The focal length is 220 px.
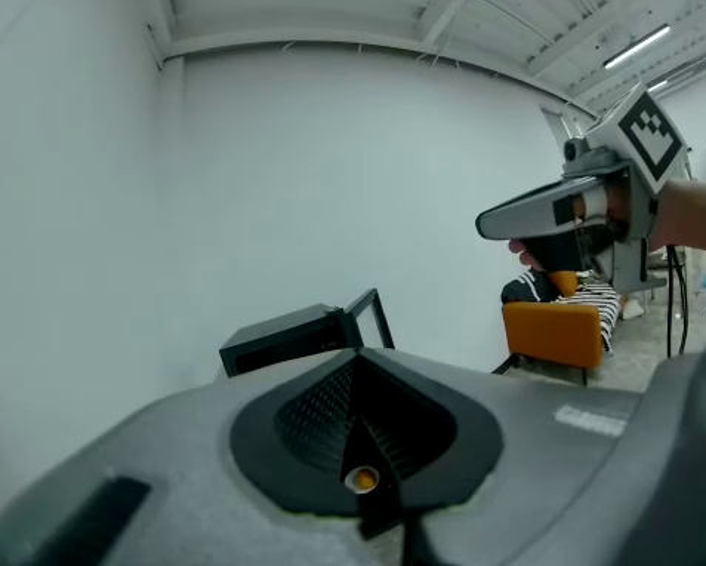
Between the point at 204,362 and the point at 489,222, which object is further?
the point at 204,362

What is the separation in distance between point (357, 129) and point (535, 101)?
2818 millimetres

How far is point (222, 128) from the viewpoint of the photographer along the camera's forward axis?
34.77 inches

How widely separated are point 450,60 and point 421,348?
100.18 inches

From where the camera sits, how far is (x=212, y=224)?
0.89 metres

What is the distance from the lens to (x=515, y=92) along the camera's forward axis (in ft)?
5.56

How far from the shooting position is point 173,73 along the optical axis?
0.72 meters

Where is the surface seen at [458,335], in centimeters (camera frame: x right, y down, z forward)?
(65.5, 34.3, 134.9)

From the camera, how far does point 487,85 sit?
154.0cm

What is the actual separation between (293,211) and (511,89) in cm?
289.1

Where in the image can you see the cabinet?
[292,340]

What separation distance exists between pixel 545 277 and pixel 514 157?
3.597 feet

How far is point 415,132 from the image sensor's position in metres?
1.25

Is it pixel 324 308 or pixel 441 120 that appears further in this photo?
pixel 441 120

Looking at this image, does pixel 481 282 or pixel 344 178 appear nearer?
pixel 344 178

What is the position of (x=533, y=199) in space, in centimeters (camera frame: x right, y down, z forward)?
(13.8, -5.8, 13.5)

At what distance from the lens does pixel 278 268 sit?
0.99 m

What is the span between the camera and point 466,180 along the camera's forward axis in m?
1.38
